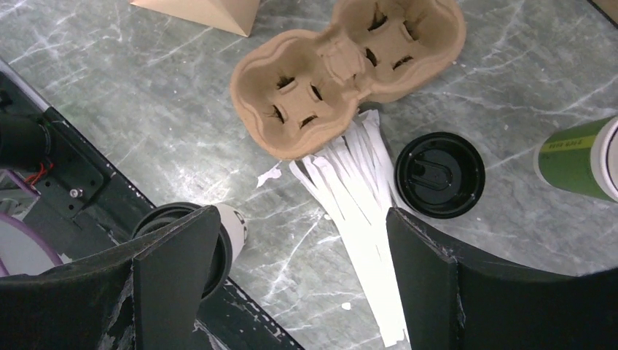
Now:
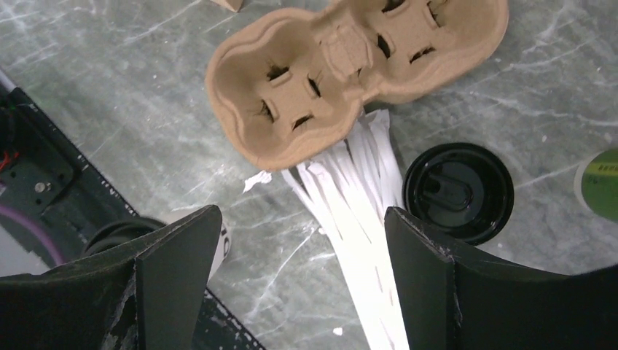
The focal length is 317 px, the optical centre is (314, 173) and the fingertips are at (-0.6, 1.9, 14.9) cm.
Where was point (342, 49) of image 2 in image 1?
[341, 59]
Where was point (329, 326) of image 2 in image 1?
[338, 302]
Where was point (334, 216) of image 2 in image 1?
[338, 203]
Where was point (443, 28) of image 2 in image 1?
[417, 41]
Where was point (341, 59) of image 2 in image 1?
[340, 67]
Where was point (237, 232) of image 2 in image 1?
[252, 223]
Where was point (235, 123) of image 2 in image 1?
[255, 122]
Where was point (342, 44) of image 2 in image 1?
[340, 55]
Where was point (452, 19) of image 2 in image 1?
[423, 33]
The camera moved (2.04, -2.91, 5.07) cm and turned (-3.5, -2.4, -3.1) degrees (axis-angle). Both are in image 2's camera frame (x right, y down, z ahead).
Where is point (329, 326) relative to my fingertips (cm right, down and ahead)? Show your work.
Match in image 1: (338, 302)
Lens distortion: small
Corrected for the turn = (338, 302) rotated by (3.5, 2.4, 3.1) degrees = (344, 282)
Disparity in y = 282 − 326 = -44 px
Pixels from centre = 282 − 173 = 109 px
Depth = (focal length × move down − pixels from centre × move ahead) ÷ disparity = (317 × (-2.91) − 109 × 5.07) ÷ (-44) = (-922.47 − 552.63) ÷ (-44) = -1475.1 ÷ (-44) = 33.5 cm
Right of the camera = (x − centre x) × depth ÷ focal length = (329 − 314) × 33.5 ÷ 317 = 1.6 cm
Down from the camera = (y − centre y) × depth ÷ focal length = (326 − 173) × 33.5 ÷ 317 = 16.2 cm
From the fingertips = (right, down, depth) − fingertips = (1.6, 16.2, 33.5) − (-0.6, 1.9, 14.9) = (2.2, 14.3, 18.6) cm
Between the fingers? no
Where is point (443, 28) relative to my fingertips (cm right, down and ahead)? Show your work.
Match in image 1: (417, 41)
Lens distortion: small
Corrected for the turn = (417, 41) rotated by (3.5, 2.4, 3.1) degrees = (443, 22)
Disparity in y = 22 − 28 = -6 px, too small to triangulate
Depth by eye ≈ 24.7 cm
Right of the camera = (x − centre x) × depth ÷ focal length = (443 − 314) × 24.7 ÷ 317 = 10.1 cm
Down from the camera = (y − centre y) × depth ÷ focal length = (28 − 173) × 24.7 ÷ 317 = -11.3 cm
From the fingertips = (right, down, depth) − fingertips = (10.1, -11.3, 24.7) − (-0.6, 1.9, 14.9) = (10.7, -13.2, 9.8) cm
Between the fingers? no
